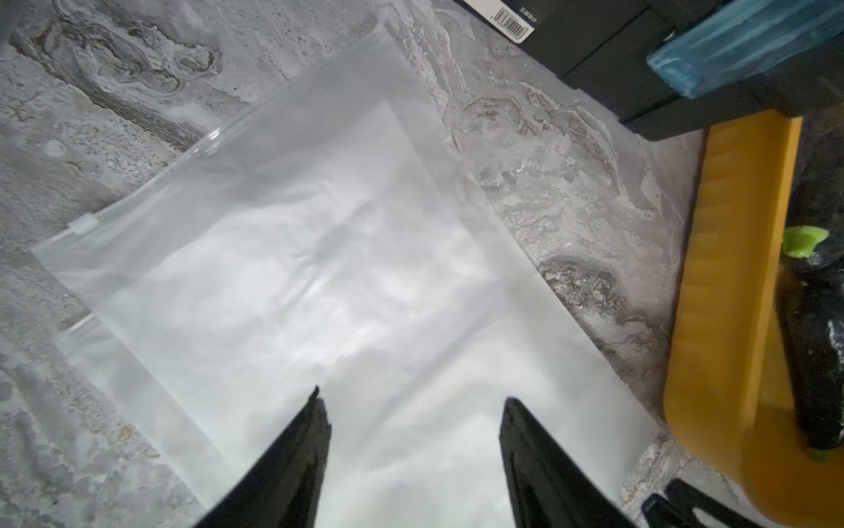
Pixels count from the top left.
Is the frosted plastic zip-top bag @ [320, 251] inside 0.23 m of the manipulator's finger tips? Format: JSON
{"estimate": true}
